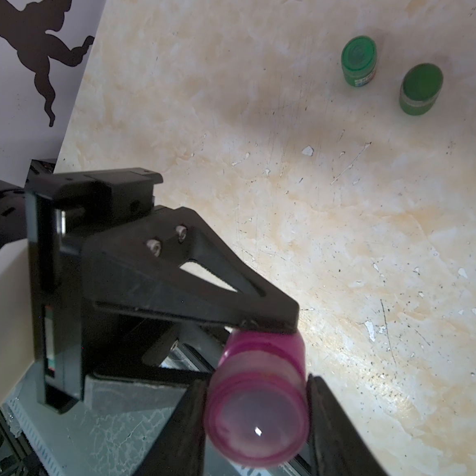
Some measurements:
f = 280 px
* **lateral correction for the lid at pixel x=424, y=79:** 15.1 cm right
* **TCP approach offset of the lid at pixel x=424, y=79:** 22.0 cm
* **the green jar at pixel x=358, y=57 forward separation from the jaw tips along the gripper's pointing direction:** 25.8 cm
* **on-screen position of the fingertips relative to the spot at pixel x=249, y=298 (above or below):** below
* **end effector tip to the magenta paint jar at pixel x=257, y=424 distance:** 1.1 cm
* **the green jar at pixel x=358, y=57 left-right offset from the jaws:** 10.1 cm right
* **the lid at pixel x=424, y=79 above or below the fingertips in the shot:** above
